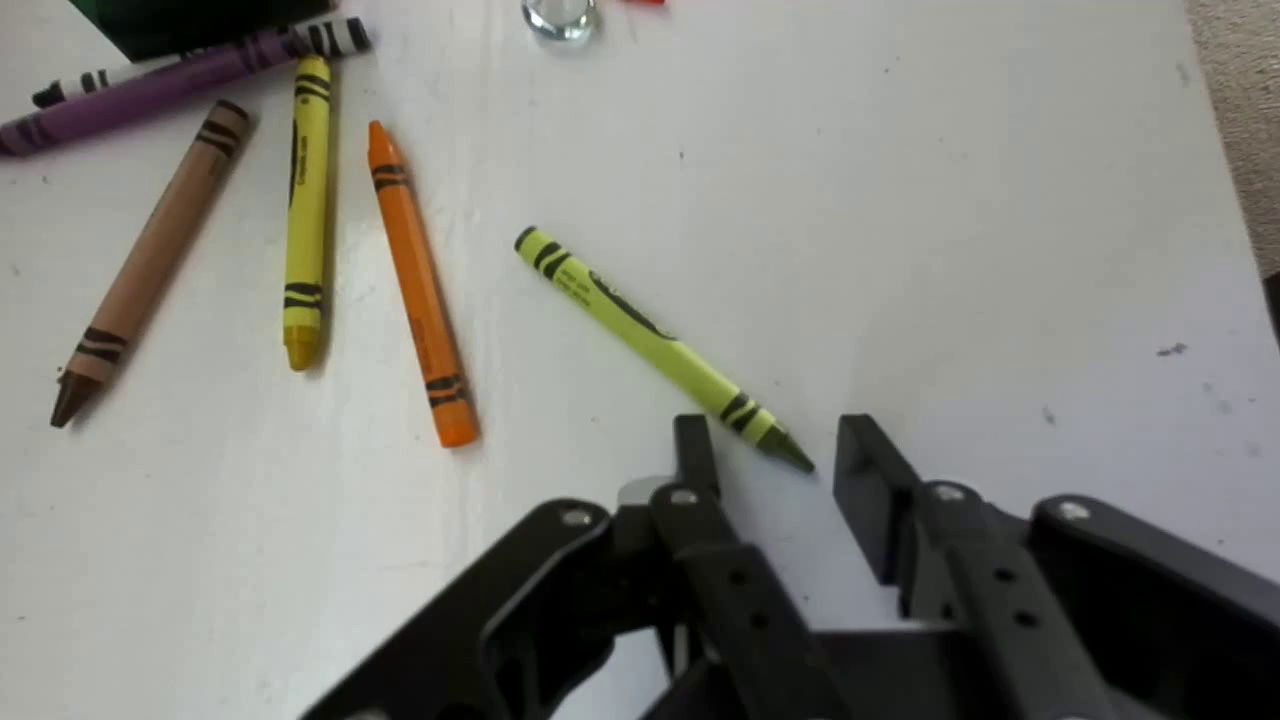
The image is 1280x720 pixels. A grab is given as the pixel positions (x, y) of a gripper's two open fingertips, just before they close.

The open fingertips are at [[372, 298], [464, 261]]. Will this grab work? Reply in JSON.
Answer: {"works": true}

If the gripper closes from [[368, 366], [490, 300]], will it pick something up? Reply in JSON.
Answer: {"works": true}

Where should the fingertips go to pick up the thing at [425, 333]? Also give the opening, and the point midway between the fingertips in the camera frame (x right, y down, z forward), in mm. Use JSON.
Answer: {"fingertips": [[357, 296], [476, 262]], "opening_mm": 31, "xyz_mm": [-58, -22, 187]}

